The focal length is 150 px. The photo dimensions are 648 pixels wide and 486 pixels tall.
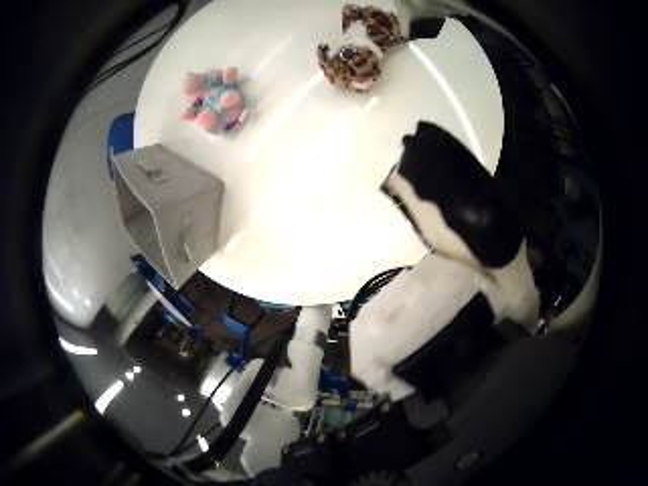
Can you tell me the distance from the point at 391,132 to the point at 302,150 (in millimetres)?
135

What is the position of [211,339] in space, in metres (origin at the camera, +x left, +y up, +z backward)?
(4.563, -4.121, -4.719)

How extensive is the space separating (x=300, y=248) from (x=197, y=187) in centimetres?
23.6

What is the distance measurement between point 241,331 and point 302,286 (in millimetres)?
2042

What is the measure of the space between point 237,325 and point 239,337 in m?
2.763

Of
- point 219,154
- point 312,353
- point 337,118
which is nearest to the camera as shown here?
point 337,118

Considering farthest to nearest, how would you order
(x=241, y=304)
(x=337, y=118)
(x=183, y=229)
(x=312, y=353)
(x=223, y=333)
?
1. (x=223, y=333)
2. (x=241, y=304)
3. (x=312, y=353)
4. (x=183, y=229)
5. (x=337, y=118)

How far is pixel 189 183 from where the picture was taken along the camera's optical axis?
21.6 cm

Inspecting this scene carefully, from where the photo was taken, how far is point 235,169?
0.254 m

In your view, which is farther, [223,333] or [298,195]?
[223,333]

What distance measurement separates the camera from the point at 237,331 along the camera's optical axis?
71.16 inches

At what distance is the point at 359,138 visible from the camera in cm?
18.9

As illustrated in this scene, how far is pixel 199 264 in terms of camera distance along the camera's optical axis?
326mm

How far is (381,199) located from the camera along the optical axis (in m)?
0.229

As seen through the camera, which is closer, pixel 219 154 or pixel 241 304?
pixel 219 154

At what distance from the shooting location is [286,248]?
0.327m

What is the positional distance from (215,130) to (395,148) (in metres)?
0.272

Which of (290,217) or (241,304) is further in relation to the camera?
(241,304)

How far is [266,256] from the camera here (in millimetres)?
355

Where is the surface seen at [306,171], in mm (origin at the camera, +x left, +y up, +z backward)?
(24, 111, -232)

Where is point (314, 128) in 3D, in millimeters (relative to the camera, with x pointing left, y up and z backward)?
(10, 165, -194)

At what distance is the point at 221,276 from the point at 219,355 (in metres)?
6.265

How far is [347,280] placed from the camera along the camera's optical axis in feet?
1.106
